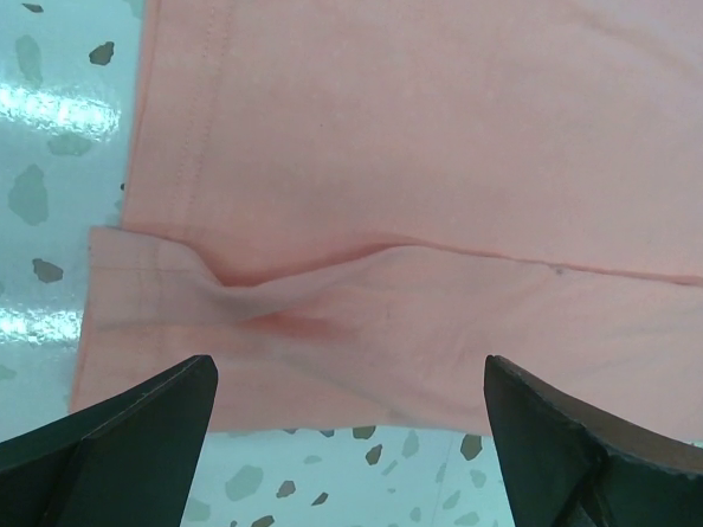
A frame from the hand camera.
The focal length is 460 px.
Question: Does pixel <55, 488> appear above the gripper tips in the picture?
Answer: No.

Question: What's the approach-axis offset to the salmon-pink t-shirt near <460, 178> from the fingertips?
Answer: Approximately 4.3in.

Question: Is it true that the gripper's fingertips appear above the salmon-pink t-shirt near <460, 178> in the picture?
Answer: No.

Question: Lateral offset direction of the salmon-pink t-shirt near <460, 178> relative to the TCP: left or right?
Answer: Right for the salmon-pink t-shirt near <460, 178>.

